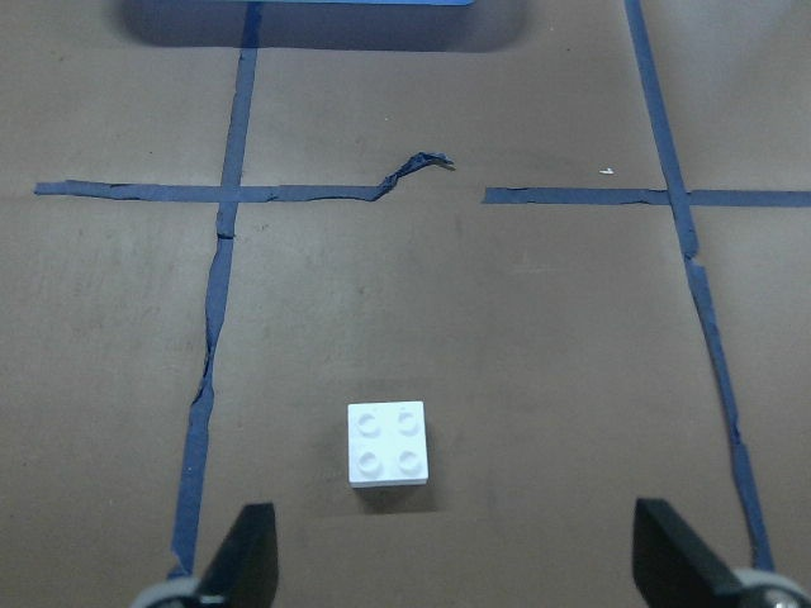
From the end effector fingertips to the block near (387, 431) it is 8.5 cm.
